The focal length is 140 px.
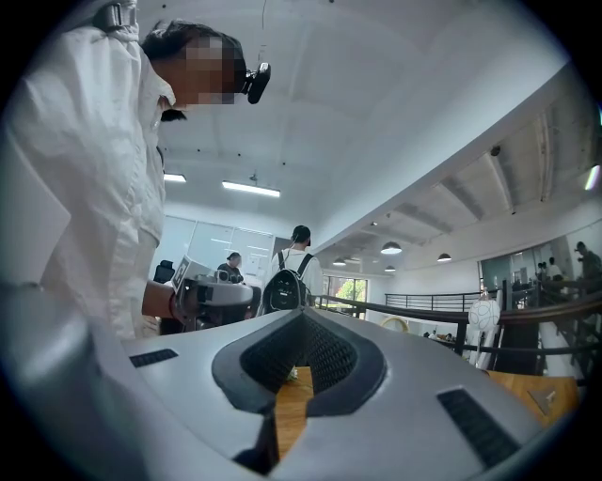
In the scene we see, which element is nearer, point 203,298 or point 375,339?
point 375,339

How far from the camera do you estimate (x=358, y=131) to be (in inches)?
82.83

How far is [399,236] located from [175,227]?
22.945 feet

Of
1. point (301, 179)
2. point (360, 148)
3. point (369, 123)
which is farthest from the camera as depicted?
point (301, 179)

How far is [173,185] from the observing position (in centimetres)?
320.4

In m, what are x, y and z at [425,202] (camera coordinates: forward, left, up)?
(3.218, -3.482, 1.053)

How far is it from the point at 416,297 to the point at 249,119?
298.24 inches

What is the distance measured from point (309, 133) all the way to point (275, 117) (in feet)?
2.285

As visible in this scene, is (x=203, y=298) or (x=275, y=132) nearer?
(x=203, y=298)

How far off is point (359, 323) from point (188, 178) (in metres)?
5.053

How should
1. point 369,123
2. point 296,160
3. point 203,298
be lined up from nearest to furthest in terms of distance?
point 203,298, point 369,123, point 296,160

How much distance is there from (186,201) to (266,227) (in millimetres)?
2422

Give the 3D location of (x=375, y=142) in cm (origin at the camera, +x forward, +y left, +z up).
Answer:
(181.2, -114.0, 150.9)

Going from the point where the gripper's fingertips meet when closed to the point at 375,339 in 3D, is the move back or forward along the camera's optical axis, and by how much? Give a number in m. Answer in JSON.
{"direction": "back", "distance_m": 0.044}

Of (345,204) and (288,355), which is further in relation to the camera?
(345,204)

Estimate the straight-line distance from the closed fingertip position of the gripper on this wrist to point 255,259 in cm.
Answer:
370.7

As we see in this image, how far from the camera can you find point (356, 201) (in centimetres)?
224.3

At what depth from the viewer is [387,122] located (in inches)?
59.64

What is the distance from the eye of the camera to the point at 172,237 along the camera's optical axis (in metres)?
3.007

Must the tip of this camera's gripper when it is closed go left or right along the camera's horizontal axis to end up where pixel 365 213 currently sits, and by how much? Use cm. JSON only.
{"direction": "right", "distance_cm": 91.3}

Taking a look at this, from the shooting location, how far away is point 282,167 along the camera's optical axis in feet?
10.310

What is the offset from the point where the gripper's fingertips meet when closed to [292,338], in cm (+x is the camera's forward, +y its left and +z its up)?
(-1.6, 0.0, -1.8)

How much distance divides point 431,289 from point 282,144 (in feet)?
21.765

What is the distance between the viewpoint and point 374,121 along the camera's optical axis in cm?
175.8

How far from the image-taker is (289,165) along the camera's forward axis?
10.125ft

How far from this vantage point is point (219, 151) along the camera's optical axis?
2.717 m

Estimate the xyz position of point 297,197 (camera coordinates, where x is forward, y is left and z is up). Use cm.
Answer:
(404.6, 12.4, 122.0)
